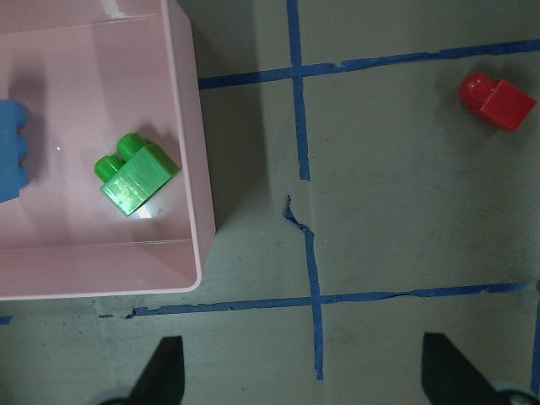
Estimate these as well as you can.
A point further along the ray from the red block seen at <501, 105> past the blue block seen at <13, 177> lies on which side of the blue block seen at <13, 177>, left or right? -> Left
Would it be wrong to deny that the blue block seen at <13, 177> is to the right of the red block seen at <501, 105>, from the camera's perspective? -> No
